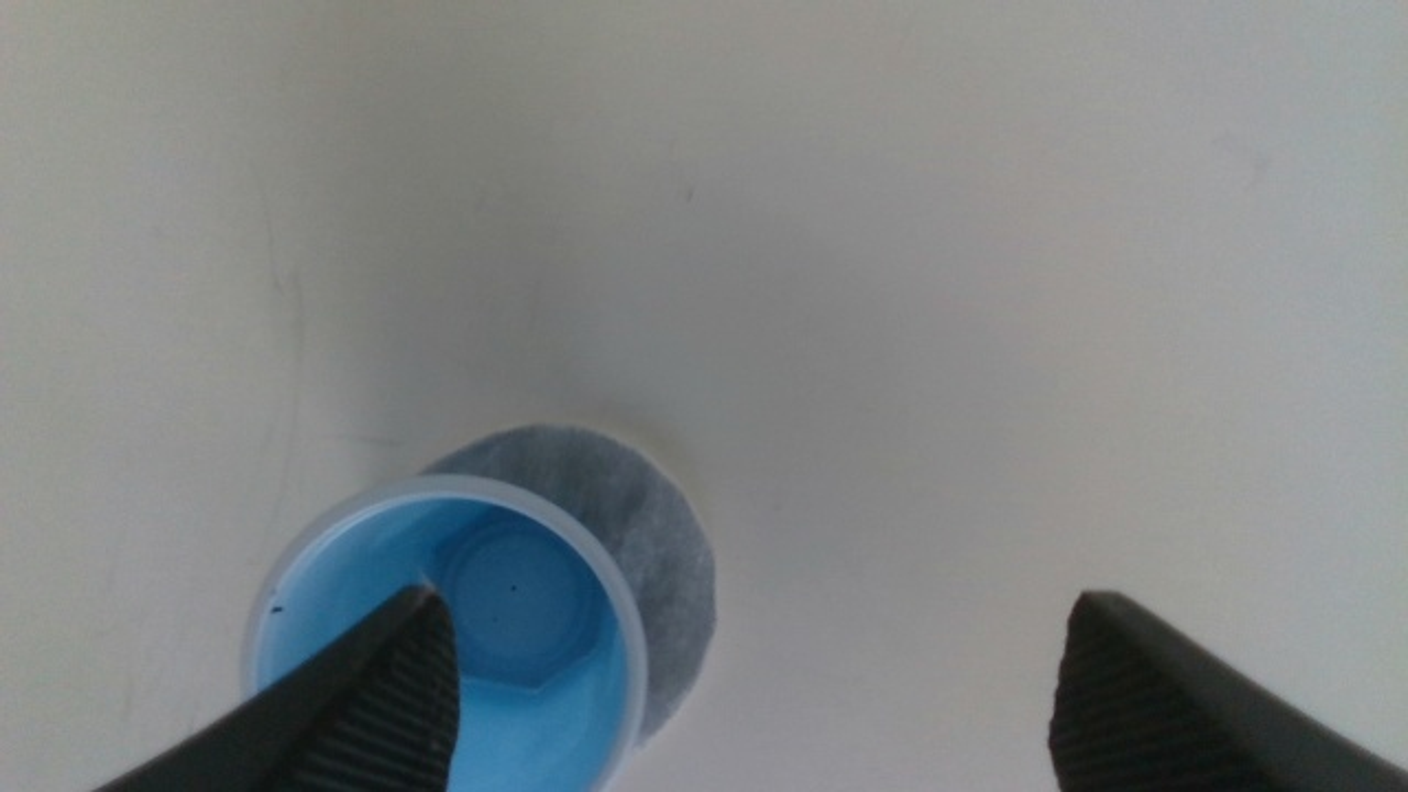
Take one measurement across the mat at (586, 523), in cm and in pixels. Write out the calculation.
Real size ~ 8.0 cm
Opposite edges: (512, 430), (701, 668)
Size in the image = sqrt((701 - 512)**2 + (668 - 430)**2) = 304 px
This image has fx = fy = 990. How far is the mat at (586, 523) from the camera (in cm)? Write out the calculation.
Distance = focal length * real size / size in the image = 990 * 8.0 / 304 = 26.1 cm
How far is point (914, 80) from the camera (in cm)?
26.0
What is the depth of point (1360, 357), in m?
0.264
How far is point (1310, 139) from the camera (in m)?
0.262
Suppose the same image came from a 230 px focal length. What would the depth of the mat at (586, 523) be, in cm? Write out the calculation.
Distance = focal length * real size / size in the image = 230 * 8.0 / 304 = 6.1 cm
